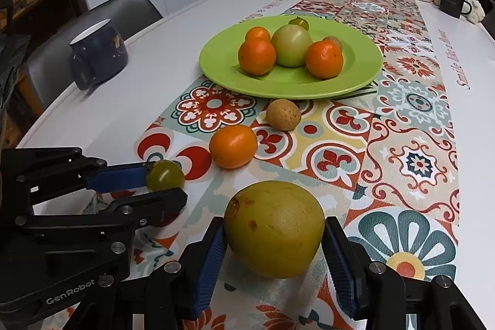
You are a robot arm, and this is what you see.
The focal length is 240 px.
(1) Edge to edge, how wide is the yellow fruit at column 274, row 222?
Solution: 44 millimetres
(2) What distance is there between the green plate at column 280, row 83 and the yellow fruit at column 274, row 222?
Solution: 160 millimetres
(3) Give the depth of the yellow fruit at column 274, row 222 relative to the camera.
Solution: 93 millimetres
